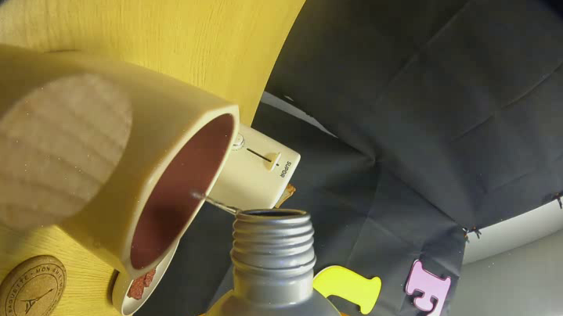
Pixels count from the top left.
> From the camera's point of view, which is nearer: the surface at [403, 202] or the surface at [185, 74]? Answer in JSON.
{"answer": "surface at [185, 74]"}
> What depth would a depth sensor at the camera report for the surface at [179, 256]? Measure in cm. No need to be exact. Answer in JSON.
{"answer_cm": 61}
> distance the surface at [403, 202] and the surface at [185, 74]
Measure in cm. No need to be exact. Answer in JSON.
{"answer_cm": 111}
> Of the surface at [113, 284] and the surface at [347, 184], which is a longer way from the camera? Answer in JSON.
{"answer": "surface at [347, 184]"}
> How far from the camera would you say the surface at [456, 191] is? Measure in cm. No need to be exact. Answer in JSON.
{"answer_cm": 111}
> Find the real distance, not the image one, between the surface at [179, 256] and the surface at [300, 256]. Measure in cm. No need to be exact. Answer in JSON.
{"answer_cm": 65}
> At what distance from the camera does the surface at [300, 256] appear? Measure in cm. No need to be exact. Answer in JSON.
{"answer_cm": 8}
